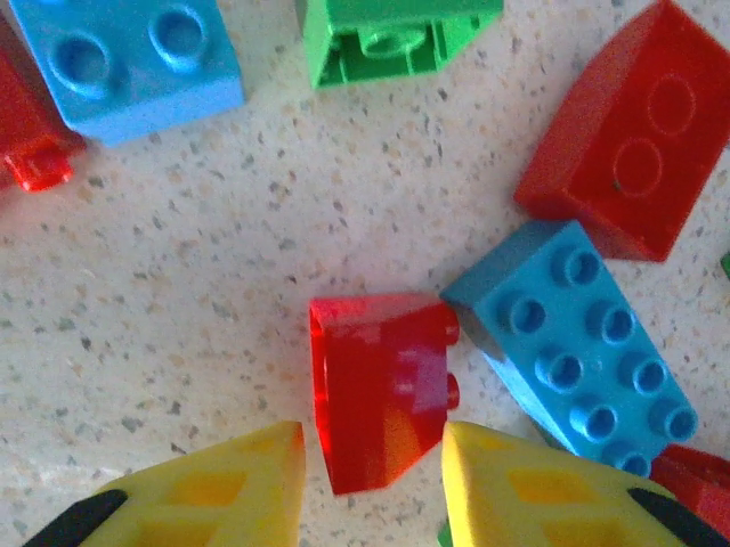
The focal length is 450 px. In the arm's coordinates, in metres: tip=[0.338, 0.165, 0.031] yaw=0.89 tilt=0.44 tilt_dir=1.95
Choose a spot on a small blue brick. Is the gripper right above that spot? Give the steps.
Small blue brick: pixel (541, 304)
Going straight down, the gripper lands at: (373, 443)
Error right in the image ≈ 0.036 m
Error up in the image ≈ 0.028 m
Image right, in the arm's axes = (cos(yaw), sin(yaw)) = (cos(0.89), sin(0.89)) = (0.629, 0.777)
Image up, in the arm's axes = (-sin(yaw), cos(yaw)) = (-0.777, 0.629)
Move = error right * image right + error up * image up = 0.036 * (0.629, 0.777) + 0.028 * (-0.777, 0.629) = (0.001, 0.046) m
New position = tip + move = (0.338, 0.165) + (0.001, 0.046) = (0.339, 0.211) m
Length of the move = sqrt(0.001^2 + 0.046^2) = 0.046 m
Lined up (within 0.02 m)? 0.046 >= 0.02, so no
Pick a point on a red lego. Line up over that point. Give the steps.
Red lego: pixel (627, 154)
Going straight down, the gripper lands at: (373, 443)
Error right in the image ≈ 0.057 m
Error up in the image ≈ 0.060 m
Image right, in the arm's axes = (cos(yaw), sin(yaw)) = (cos(0.89), sin(0.89)) = (0.629, 0.777)
Image up, in the arm's axes = (-sin(yaw), cos(yaw)) = (-0.777, 0.629)
Move = error right * image right + error up * image up = 0.057 * (0.629, 0.777) + 0.060 * (-0.777, 0.629) = (-0.011, 0.082) m
New position = tip + move = (0.338, 0.165) + (-0.011, 0.082) = (0.327, 0.247) m
Length of the move = sqrt((-0.011)^2 + 0.082^2) = 0.083 m
Already lined up (within 0.02 m)? 0.083 >= 0.02, so no
